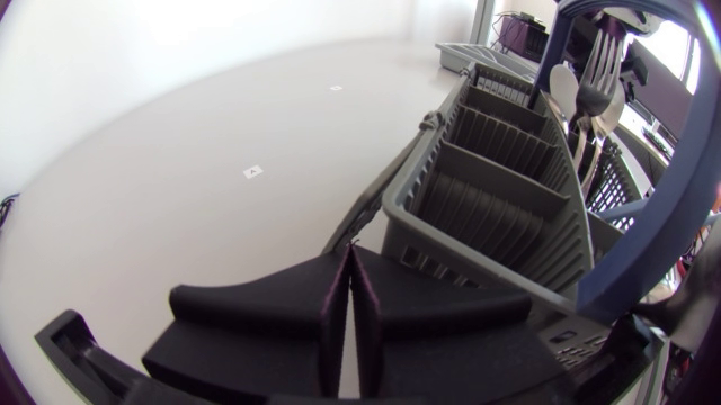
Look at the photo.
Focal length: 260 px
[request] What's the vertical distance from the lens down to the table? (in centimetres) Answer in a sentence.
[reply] It's 17.0cm up.
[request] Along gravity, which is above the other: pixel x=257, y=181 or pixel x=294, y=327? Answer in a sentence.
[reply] It's pixel x=294, y=327.
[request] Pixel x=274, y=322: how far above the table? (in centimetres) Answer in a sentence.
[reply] Its height is 12.7cm.
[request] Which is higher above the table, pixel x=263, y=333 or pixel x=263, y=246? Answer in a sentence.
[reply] It's pixel x=263, y=333.
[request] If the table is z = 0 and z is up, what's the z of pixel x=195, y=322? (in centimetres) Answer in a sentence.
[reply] It's 12.2cm up.
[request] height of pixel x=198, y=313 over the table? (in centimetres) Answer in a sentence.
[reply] Its height is 12.4cm.
